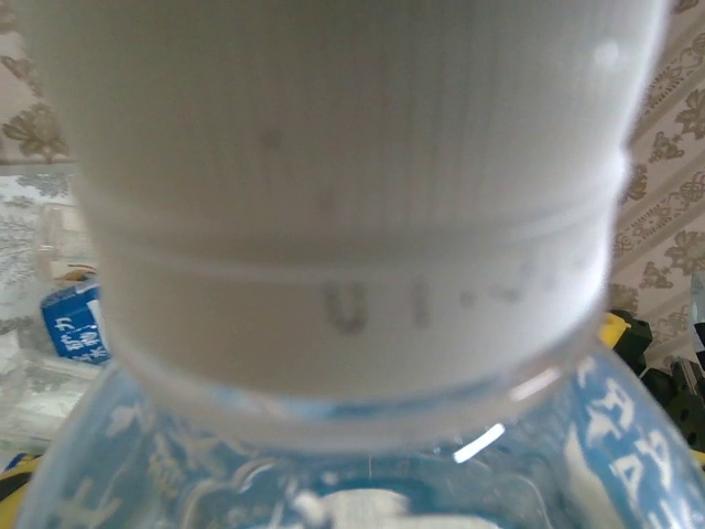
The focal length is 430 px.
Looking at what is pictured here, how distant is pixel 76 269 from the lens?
0.370 m

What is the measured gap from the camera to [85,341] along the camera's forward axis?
0.320 meters

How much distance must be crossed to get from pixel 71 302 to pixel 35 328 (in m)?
0.068

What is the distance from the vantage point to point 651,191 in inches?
25.18

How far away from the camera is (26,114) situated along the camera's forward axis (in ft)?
1.406

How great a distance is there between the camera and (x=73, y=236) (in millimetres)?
401

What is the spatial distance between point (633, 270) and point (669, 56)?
312 mm

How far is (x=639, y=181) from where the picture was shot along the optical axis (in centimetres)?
65.1

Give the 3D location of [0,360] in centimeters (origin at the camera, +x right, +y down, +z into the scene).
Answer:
(-27.7, 7.4, 33.1)

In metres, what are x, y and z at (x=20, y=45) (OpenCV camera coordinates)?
(-0.300, -0.196, 0.380)

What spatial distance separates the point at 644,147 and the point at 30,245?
0.791 m

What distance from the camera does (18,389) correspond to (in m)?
0.326

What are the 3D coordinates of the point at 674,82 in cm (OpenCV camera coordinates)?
(44.7, -25.7, 59.6)

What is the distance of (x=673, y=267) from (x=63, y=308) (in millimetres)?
762

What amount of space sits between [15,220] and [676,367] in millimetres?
547

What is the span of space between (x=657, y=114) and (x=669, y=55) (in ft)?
0.253

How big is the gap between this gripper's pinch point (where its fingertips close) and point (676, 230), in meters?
0.711

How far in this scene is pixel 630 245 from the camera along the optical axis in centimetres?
67.6

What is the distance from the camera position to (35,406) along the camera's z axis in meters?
0.324
